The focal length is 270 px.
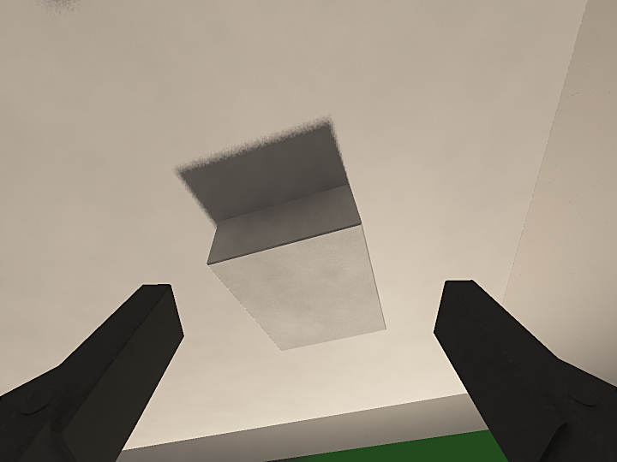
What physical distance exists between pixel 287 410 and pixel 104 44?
50.4 centimetres

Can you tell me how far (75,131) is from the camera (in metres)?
0.135

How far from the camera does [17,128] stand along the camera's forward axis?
5.22 inches

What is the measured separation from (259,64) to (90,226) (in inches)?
5.78

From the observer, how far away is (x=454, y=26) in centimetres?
11.6

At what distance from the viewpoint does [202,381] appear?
34.9 centimetres

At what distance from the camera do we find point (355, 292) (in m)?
0.176

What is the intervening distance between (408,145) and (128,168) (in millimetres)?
154

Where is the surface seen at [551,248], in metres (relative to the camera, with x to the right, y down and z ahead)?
(1.031, 0.075, 1.163)

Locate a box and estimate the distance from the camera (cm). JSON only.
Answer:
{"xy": [301, 269], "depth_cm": 15.7}

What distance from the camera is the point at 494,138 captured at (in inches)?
5.95

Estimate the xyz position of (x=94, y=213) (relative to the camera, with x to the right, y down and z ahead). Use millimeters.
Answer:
(-131, -11, 168)

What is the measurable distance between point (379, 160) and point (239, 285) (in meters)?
0.110

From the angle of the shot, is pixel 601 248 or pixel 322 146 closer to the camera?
pixel 322 146

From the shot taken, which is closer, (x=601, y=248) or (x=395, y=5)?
(x=395, y=5)

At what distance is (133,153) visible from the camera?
0.473ft

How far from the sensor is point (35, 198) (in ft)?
0.521

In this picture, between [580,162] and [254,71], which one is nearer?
[254,71]
